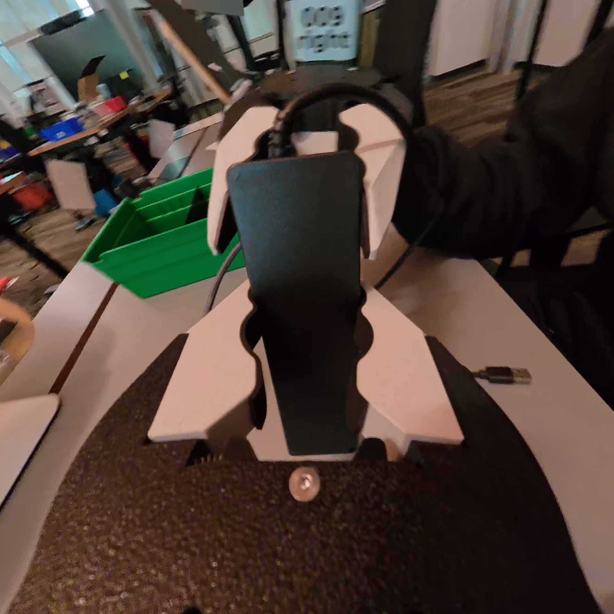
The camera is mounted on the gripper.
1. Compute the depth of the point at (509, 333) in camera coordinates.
9.8 inches
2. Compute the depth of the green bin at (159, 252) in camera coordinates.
14.9 inches
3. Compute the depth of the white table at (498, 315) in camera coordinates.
10.4 inches
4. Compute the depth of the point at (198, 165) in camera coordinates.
36.0 inches
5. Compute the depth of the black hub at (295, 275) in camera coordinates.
4.1 inches
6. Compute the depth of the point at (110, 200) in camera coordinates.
113.1 inches
